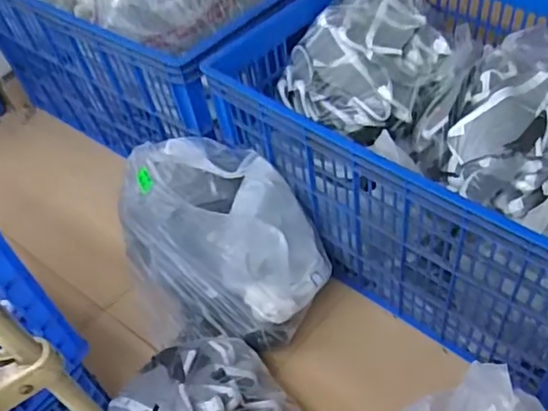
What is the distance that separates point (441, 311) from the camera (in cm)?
126.1

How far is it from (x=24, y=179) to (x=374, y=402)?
1556mm

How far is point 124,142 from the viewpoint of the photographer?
6.249ft

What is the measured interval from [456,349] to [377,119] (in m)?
0.593

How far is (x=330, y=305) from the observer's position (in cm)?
145.1

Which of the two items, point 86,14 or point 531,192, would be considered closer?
point 531,192

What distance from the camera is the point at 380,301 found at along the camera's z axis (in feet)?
4.624

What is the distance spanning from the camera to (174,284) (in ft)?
4.455

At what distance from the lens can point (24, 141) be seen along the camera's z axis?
2.195m

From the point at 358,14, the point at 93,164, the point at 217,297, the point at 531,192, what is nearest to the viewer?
the point at 531,192

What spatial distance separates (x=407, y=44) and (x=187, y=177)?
62.0 cm

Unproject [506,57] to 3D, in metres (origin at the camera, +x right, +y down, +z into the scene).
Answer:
(0.510, -0.313, 1.243)

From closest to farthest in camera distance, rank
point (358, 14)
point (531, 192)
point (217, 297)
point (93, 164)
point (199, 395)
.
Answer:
point (199, 395) < point (531, 192) < point (217, 297) < point (358, 14) < point (93, 164)

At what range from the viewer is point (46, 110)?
7.102 ft

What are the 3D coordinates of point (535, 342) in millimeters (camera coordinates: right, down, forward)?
(546, 283, 1077)

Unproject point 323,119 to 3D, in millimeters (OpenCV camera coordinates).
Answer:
(134, -205, 1460)

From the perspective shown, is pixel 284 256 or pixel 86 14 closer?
pixel 284 256

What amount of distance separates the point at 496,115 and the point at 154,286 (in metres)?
0.870

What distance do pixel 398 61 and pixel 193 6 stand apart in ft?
1.731

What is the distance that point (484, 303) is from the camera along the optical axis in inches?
44.47

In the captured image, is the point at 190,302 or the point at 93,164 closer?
the point at 190,302

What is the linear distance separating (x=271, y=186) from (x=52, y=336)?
0.574m

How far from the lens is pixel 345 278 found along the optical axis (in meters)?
1.457
